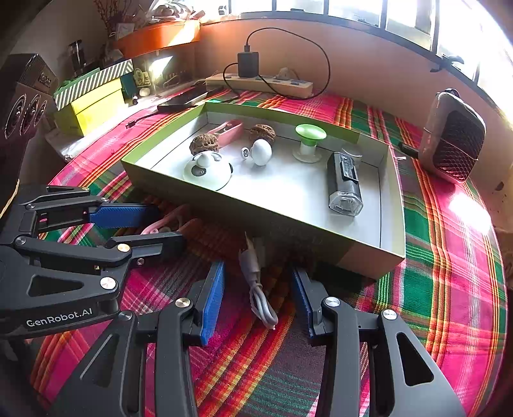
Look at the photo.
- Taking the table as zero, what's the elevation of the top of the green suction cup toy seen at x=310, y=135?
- about 3.4cm
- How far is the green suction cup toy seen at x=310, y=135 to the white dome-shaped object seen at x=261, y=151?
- about 5.3cm
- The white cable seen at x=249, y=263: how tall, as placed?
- about 1.6cm
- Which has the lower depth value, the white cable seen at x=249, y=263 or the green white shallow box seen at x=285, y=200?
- the white cable
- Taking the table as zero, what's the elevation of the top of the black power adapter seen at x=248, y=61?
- about 9.4cm
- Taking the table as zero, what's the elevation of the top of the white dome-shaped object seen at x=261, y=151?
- about 2.7cm
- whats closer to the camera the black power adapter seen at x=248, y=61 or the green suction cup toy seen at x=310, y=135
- the green suction cup toy
